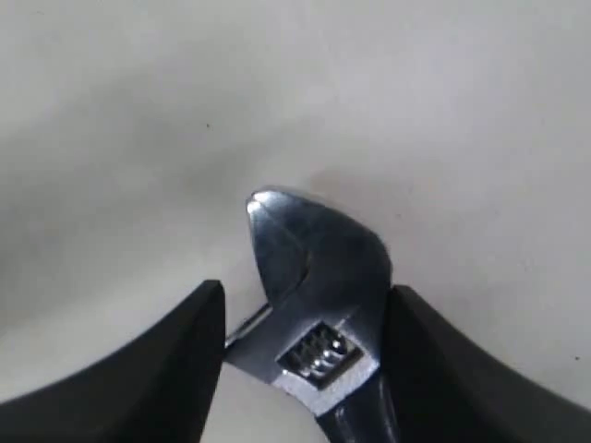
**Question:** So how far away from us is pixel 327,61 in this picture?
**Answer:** Approx. 0.14 metres

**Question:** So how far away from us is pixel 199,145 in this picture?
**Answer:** Approx. 0.15 metres

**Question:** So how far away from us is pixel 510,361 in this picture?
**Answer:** Approx. 0.14 metres

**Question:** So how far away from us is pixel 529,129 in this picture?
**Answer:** Approx. 0.13 metres

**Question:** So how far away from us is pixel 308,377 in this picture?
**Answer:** Approx. 0.12 metres

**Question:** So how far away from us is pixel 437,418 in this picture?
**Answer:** Approx. 0.08 metres

